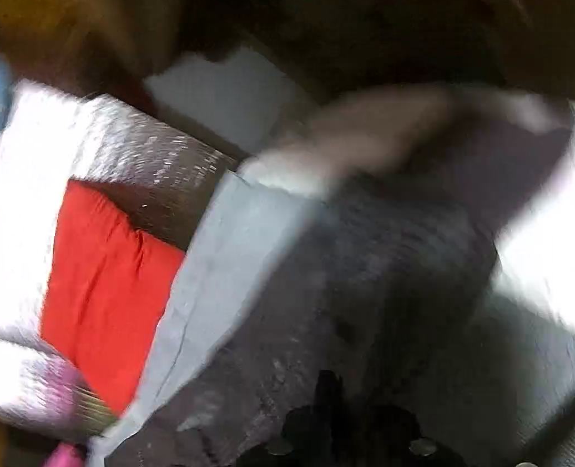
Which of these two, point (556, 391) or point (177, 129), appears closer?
point (556, 391)

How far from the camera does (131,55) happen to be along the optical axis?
1.619 feet

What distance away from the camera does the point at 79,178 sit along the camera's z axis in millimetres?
598

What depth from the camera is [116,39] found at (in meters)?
0.428

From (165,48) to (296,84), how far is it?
294 mm

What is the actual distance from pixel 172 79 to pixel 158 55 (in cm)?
8.6

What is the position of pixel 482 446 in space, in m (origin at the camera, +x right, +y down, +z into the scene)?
(0.071, 0.078, 0.093)

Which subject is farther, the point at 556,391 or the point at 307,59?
the point at 307,59

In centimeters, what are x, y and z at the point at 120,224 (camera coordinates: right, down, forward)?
(-31.3, -2.7, 58.6)

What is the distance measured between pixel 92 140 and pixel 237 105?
0.995 ft

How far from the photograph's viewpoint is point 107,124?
1.925 ft

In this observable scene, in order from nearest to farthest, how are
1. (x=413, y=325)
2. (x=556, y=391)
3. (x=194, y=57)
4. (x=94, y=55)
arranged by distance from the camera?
(x=556, y=391) < (x=413, y=325) < (x=94, y=55) < (x=194, y=57)

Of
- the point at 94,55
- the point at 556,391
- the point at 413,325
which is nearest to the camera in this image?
the point at 556,391

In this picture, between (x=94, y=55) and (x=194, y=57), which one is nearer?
(x=94, y=55)

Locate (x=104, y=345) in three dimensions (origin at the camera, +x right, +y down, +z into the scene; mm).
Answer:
(-393, 213, 619)

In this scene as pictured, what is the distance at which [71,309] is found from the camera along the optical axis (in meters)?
0.613

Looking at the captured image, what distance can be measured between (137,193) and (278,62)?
1.276 ft

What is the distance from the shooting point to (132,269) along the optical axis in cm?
60.1

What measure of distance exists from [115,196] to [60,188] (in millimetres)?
128

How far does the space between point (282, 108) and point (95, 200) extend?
42.1 cm

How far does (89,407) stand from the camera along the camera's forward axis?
85.8 cm

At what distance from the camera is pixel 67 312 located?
616 mm

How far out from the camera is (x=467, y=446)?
0.098 metres
